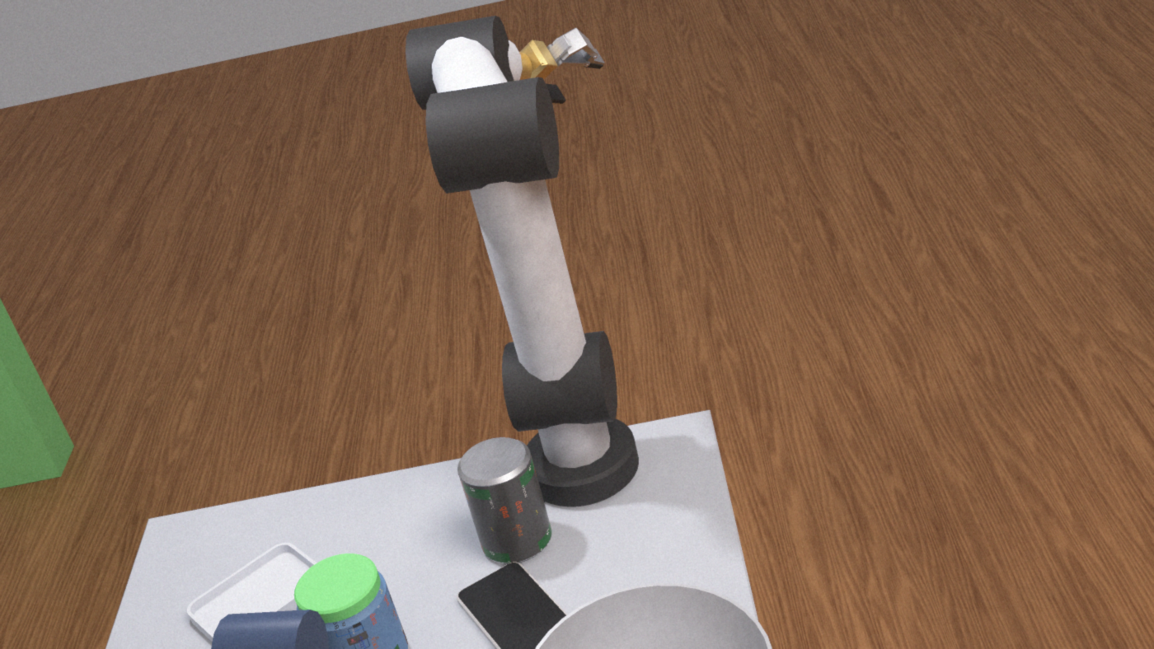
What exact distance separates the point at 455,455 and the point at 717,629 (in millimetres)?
1854

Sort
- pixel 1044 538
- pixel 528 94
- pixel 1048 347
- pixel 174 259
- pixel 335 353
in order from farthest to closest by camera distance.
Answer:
pixel 174 259, pixel 335 353, pixel 1048 347, pixel 1044 538, pixel 528 94

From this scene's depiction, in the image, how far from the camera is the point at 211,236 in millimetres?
4154

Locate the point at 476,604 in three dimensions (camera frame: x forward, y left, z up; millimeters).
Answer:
(1333, 98, -272)

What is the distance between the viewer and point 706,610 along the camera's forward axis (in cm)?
114.6

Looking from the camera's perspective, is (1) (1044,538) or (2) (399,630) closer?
(2) (399,630)

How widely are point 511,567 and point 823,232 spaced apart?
2.24 metres

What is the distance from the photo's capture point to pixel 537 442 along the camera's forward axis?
58.61 inches

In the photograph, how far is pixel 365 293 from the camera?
12.005 feet

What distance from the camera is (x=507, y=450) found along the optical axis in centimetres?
136.0

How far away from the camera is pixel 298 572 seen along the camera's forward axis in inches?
56.54

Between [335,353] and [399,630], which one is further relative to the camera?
[335,353]

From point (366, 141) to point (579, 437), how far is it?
3.27 metres

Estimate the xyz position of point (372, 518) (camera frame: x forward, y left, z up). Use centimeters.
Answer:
(149.3, 22.2, -21.1)

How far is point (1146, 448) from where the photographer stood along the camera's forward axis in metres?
2.55

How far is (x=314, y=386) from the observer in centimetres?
331.8

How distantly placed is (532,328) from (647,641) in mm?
330
